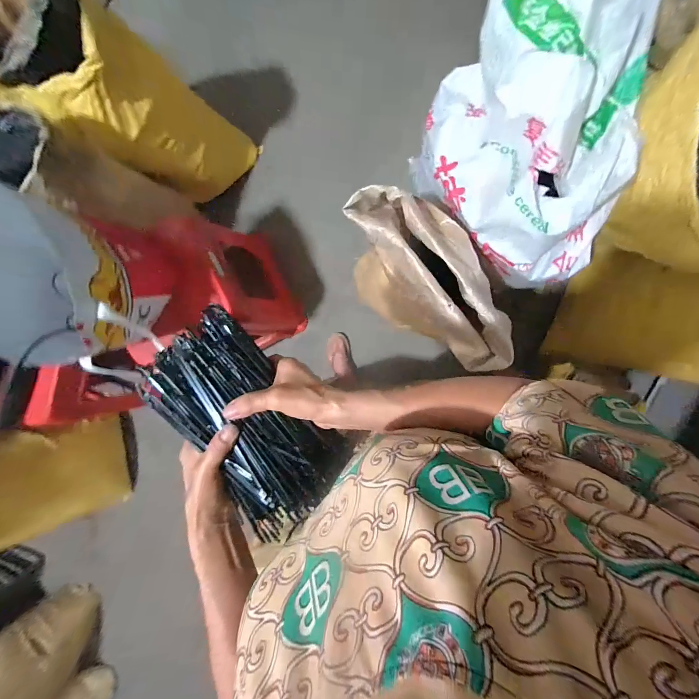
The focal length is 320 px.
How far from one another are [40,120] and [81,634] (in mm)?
1961

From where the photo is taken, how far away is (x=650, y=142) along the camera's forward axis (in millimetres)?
559

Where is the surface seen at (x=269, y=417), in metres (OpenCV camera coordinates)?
(-0.083, 0.070, 0.328)

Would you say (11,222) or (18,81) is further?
(18,81)

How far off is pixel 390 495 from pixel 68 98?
1.021 metres

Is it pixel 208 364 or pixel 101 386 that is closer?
pixel 208 364

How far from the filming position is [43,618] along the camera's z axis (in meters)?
1.324

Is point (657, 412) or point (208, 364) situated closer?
point (208, 364)

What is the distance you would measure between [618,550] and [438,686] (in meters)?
0.093

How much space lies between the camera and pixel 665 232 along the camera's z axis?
0.575m

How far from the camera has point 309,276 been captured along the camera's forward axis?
4.025 feet

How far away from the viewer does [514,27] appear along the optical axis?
0.498 m

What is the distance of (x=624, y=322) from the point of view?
0.917m

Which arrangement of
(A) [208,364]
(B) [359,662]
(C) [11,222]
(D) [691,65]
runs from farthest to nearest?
(C) [11,222] → (D) [691,65] → (A) [208,364] → (B) [359,662]

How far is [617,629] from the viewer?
0.399ft

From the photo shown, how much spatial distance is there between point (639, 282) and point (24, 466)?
196.6 cm

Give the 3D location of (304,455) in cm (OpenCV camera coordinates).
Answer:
(-4.6, 11.1, 33.0)

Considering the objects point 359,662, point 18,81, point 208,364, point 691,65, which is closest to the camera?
point 359,662

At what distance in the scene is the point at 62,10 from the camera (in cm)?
62.7

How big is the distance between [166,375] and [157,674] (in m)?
2.183

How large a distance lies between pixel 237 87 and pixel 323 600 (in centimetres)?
137.5

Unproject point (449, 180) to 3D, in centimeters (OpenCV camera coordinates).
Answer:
(22.8, -38.7, 72.7)

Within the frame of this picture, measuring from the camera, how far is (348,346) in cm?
123.8
